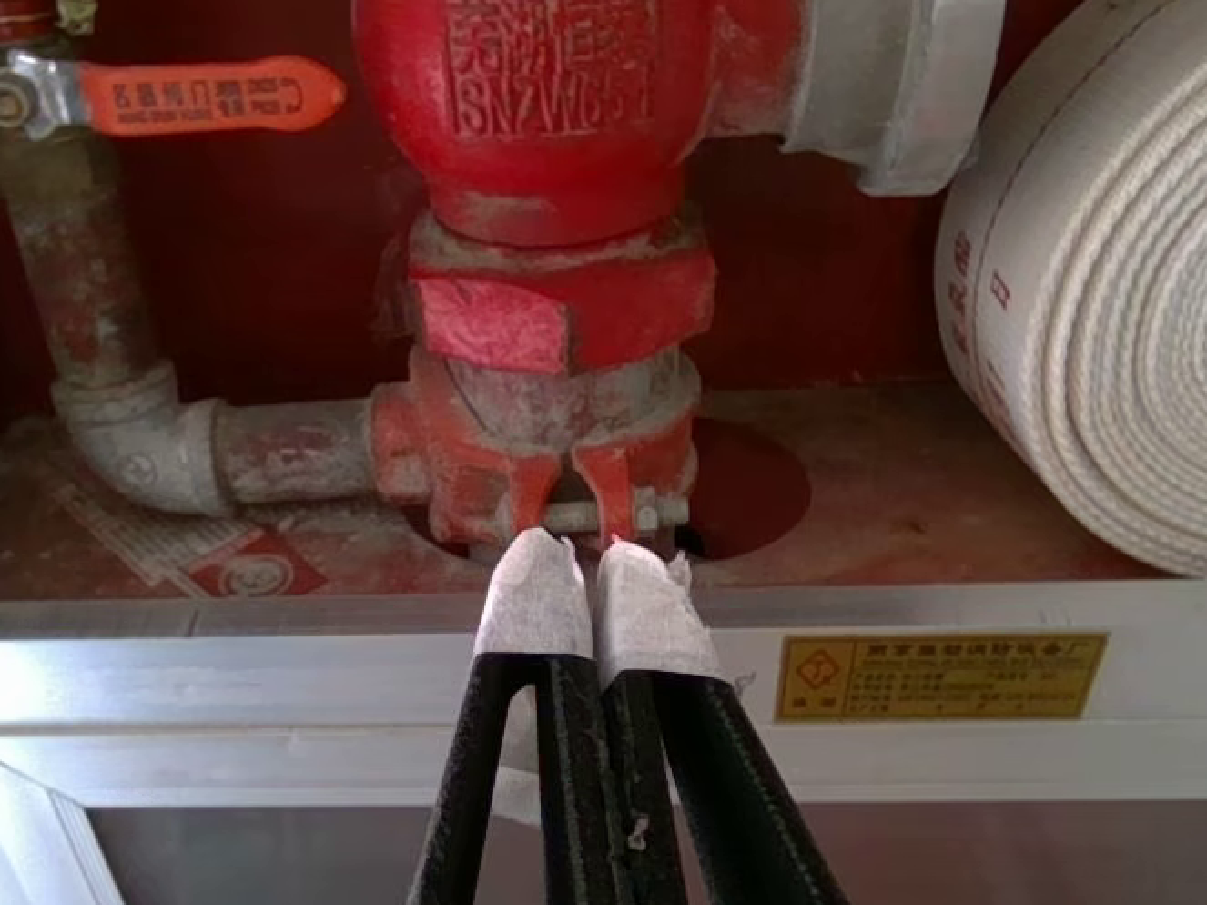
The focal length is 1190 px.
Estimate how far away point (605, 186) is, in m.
0.317
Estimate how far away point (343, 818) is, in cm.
41.0
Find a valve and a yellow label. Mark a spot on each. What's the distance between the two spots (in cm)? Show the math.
Valve: pixel (39, 97), depth ≈ 33.0 cm
Yellow label: pixel (856, 680), depth ≈ 35.3 cm
Gap across the image ≈ 28.7 cm
Depth gap = 35.3 - 33.0 = 2.3 cm
Straight-line distance = √(gap across the image² + depth gap²) = √(28.7² + 2.3²) = 28.8 cm
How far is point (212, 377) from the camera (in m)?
0.474
